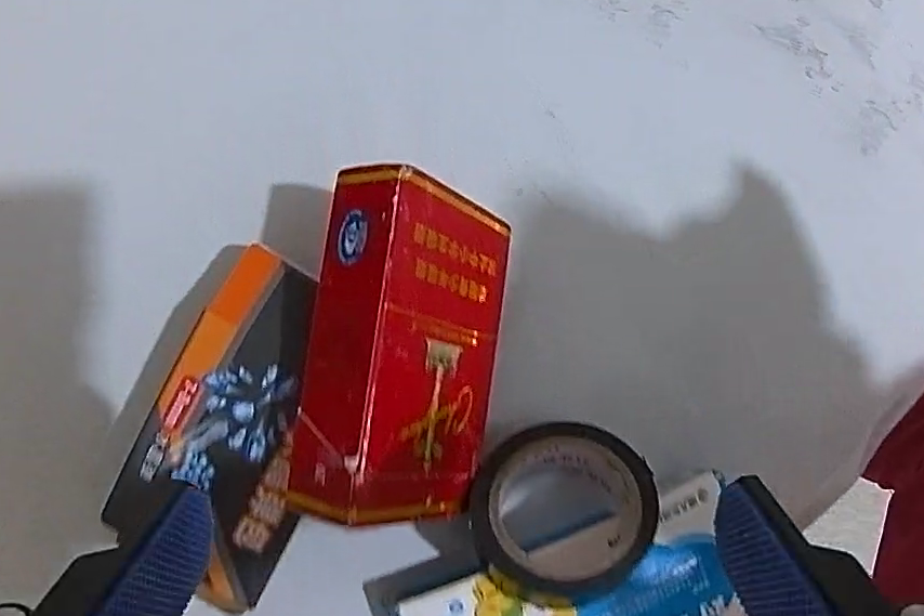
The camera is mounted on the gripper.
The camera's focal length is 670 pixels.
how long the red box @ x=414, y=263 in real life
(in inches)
I'd put the red box @ x=414, y=263 at 3.3 inches.

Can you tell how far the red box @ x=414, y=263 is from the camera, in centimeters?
Roughly 15.7 centimeters from the viewpoint.

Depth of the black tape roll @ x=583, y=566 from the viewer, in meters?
Around 0.167 meters.

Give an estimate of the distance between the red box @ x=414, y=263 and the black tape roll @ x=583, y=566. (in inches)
Around 3.6 inches, point to point.

